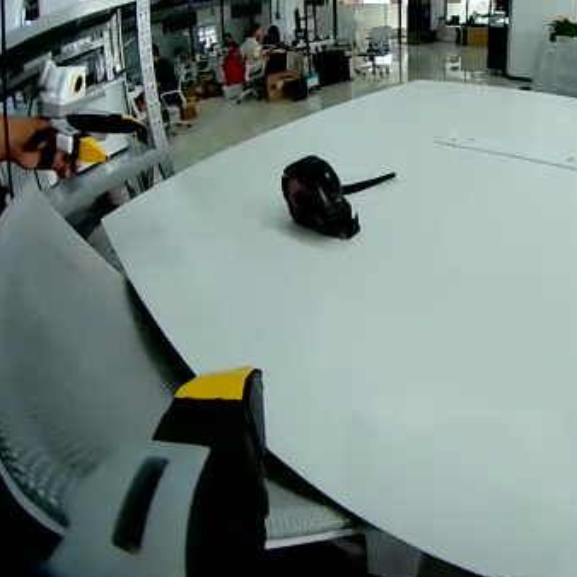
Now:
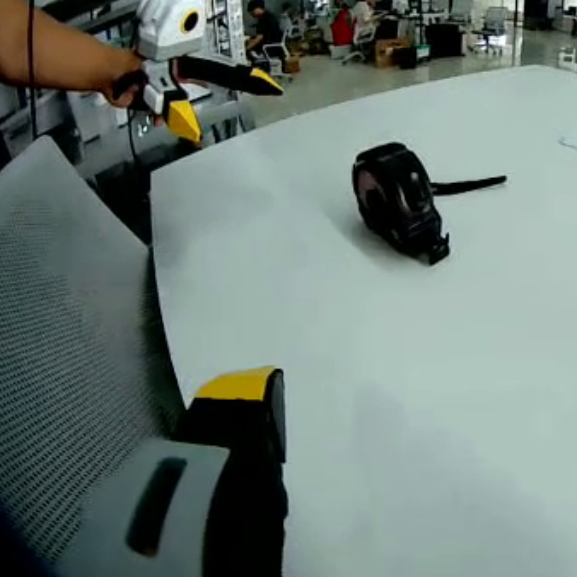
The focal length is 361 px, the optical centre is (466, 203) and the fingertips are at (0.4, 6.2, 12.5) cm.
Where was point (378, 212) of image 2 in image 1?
[304, 208]
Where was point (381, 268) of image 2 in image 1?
[313, 248]
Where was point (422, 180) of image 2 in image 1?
[334, 178]
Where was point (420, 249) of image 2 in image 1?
[338, 228]
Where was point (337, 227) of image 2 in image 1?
[272, 227]
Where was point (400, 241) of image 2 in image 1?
[323, 225]
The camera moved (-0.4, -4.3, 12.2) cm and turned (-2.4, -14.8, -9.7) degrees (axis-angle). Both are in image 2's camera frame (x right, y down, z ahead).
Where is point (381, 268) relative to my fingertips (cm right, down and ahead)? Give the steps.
Match in image 1: (313, 248)
Lens distortion: small
With the camera's turn undone = (313, 248) rotated by (2.4, 14.8, 9.7) degrees = (410, 213)
Disparity in y = 213 − 268 = -55 px
Pixels from centre = 213 − 203 = 10 px
Depth = (focal length × move down − pixels from centre × move ahead) / disparity = (361 × (-4.3) − 10 × 12.2) / (-55) = (-1552.3 − 122) / (-55) = -1674.3 / (-55) = 30.4 cm
Right of the camera ≈ -7.4 cm
Down from the camera ≈ 5.7 cm
From the fingertips = (right, down, depth) − fingertips = (-7.4, 5.7, 30.4) − (0.4, 6.2, 12.5) = (-7.8, -0.5, 17.9) cm
Is that point where the fingertips would close? no
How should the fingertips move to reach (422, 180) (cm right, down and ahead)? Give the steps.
Match in image 1: (334, 178)
Lens distortion: small
With the camera's turn undone = (334, 178) rotated by (2.4, 14.8, 9.7) degrees = (439, 151)
Disparity in y = 151 − 180 = -29 px
Pixels from centre = 151 − 203 = -52 px
Depth = (focal length × move down − pixels from centre × move ahead) / disparity = (361 × (-4.3) − (-52) × 12.2) / (-29) = (-1552.3 − (-634.4)) / (-29) = -917.9 / (-29) = 31.7 cm
Right of the camera = (x − centre x) × depth / focal length = (422 − 466) × 31.7 / 361 = -3.9 cm
Down from the camera = (y − centre y) × depth / focal length = (180 − 203) × 31.7 / 361 = -2.0 cm
From the fingertips = (right, down, depth) − fingertips = (-3.9, -2.0, 31.7) − (0.4, 6.2, 12.5) = (-4.3, -8.2, 19.2) cm
Is that point where the fingertips would close? no
